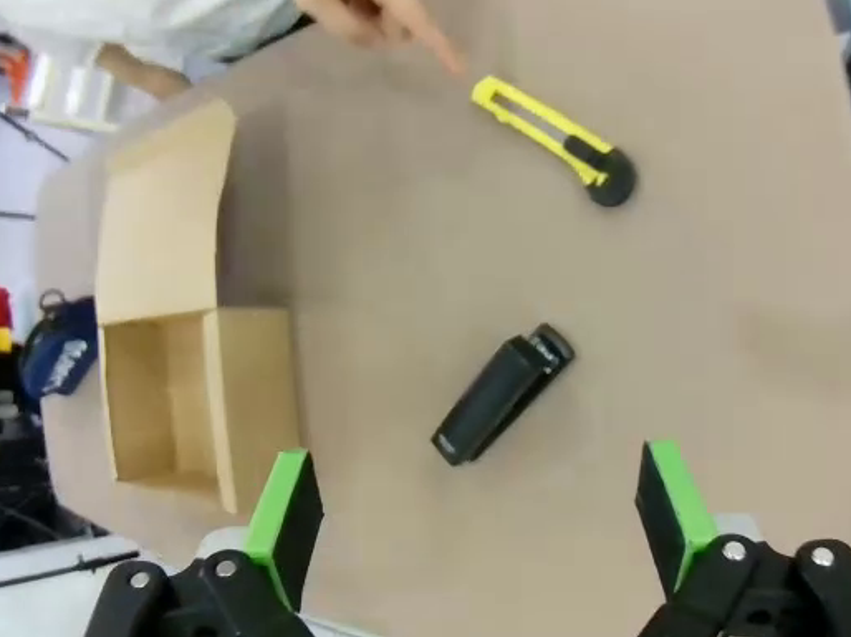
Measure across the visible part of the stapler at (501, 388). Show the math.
Real size ≈ 12.1 cm
Endpoints: (440, 453), (557, 331)
Size in the image = √((557 − 440)² + (453 − 331)²) = 169 px
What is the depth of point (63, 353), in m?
0.714
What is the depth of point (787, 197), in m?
0.343
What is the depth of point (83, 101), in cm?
227.0
